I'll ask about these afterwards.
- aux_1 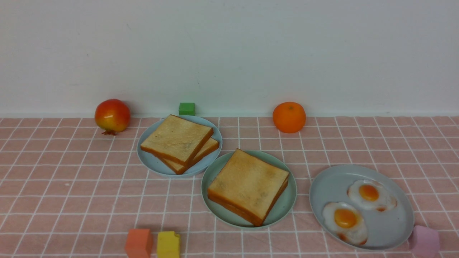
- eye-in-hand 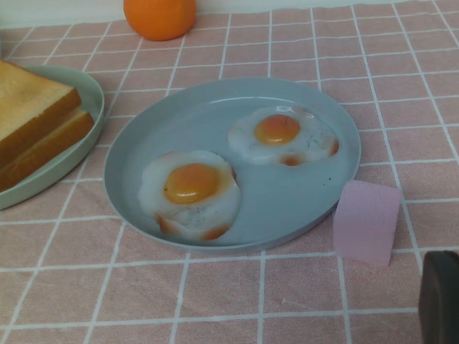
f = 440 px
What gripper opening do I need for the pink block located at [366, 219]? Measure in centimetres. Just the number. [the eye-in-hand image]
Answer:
3.5
